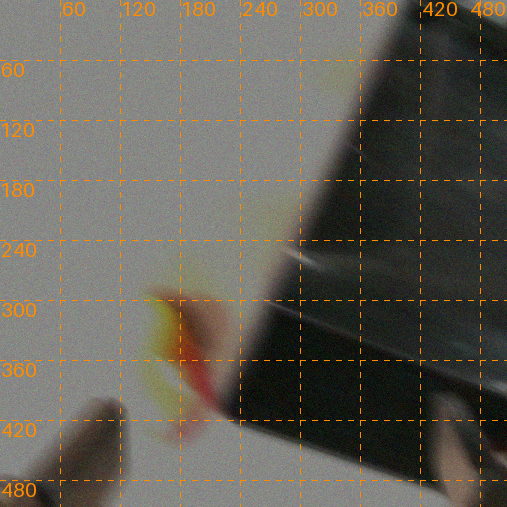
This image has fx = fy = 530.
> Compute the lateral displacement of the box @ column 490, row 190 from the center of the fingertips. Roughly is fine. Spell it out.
Right twelve centimetres
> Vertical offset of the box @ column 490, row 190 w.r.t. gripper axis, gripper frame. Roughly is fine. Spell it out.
Up six centimetres
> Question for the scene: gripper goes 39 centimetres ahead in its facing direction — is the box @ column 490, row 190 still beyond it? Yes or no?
No
